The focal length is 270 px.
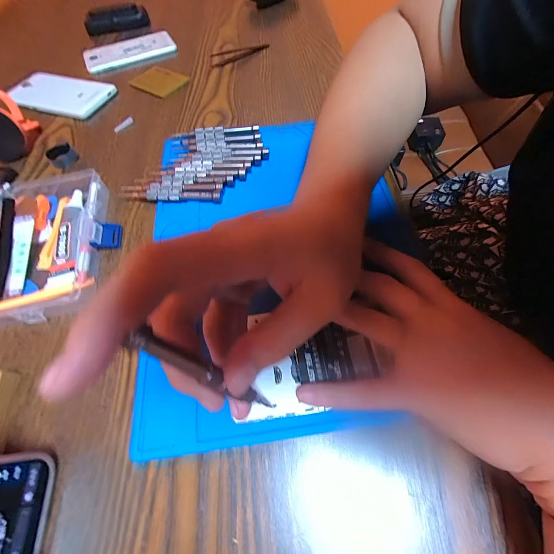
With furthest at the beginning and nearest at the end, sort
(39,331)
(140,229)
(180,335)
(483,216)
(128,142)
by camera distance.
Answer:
(483,216)
(128,142)
(140,229)
(39,331)
(180,335)

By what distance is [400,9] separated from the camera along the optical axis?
249mm

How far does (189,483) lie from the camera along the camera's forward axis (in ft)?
0.528

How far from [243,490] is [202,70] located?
504 millimetres

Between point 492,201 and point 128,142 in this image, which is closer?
point 128,142

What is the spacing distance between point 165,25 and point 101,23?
0.308 metres

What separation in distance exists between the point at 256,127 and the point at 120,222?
7.26 inches

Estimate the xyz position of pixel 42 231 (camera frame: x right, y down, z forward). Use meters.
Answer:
(-0.227, -0.044, 0.261)

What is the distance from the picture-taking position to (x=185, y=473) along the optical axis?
0.164 m

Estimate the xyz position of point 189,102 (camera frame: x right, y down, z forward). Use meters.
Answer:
(-0.119, -0.238, 0.368)

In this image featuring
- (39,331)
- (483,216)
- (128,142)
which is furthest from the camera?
(483,216)

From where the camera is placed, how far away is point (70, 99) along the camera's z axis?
37.2cm

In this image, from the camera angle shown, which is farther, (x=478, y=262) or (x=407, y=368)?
(x=478, y=262)

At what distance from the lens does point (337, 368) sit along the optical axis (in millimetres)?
184

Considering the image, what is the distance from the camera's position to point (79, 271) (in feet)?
0.751

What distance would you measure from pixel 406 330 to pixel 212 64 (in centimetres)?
46.9

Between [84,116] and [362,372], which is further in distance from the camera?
[84,116]

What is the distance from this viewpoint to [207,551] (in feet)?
0.483

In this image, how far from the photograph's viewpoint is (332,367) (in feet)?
0.604

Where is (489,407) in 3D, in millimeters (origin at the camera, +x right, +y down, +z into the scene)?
(105, 64, 133)

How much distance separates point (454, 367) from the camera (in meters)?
0.148

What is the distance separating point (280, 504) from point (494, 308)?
34.4 centimetres

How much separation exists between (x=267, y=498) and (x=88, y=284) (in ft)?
0.695
